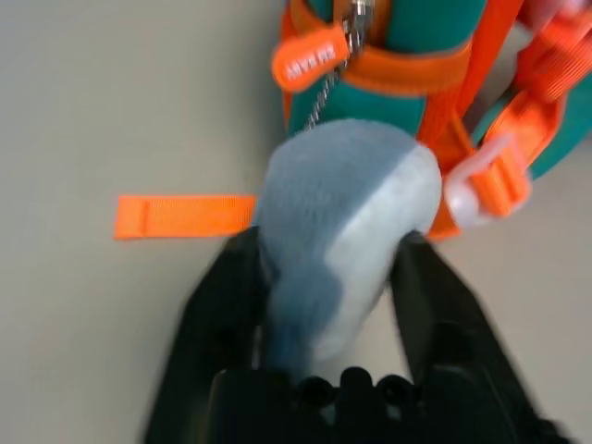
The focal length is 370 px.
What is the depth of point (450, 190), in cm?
15.2
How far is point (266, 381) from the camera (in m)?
0.065
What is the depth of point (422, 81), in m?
0.128
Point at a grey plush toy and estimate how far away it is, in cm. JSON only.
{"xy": [352, 185], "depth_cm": 10.5}
